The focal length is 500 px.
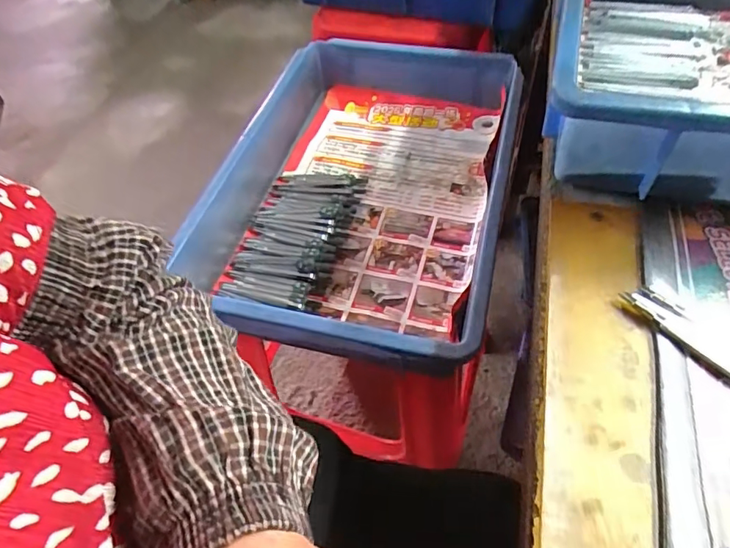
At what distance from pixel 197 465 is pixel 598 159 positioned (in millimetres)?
288

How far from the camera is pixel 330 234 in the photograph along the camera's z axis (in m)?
0.546

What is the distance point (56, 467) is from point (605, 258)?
12.21 inches

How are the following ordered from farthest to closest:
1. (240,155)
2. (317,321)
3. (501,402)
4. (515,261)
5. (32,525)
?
(515,261) → (501,402) → (240,155) → (317,321) → (32,525)

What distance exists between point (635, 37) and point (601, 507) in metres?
0.391

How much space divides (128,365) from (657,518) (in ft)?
0.855

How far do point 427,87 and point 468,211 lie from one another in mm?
226

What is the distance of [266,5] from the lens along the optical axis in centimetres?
213.5

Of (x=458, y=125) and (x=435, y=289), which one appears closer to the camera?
(x=435, y=289)

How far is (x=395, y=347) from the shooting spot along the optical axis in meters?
0.387

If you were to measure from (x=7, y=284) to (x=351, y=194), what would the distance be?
39.2 cm

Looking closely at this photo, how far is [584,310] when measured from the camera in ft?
0.962

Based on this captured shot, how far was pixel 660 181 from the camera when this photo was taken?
31.4 centimetres

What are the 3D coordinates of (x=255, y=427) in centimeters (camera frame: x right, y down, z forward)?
(-4.8, 6.8, 22.0)

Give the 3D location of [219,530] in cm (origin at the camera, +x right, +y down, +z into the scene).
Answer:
(-5.5, 9.6, 18.7)

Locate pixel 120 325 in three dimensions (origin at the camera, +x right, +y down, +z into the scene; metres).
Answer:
(-0.135, 0.029, 0.275)

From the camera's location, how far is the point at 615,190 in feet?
1.104

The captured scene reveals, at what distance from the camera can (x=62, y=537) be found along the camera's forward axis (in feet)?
0.657

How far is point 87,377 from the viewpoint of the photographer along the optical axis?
26.0 centimetres

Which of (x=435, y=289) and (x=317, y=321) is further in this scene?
(x=435, y=289)

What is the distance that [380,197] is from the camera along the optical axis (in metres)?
0.579

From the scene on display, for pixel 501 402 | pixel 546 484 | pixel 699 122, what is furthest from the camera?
pixel 501 402
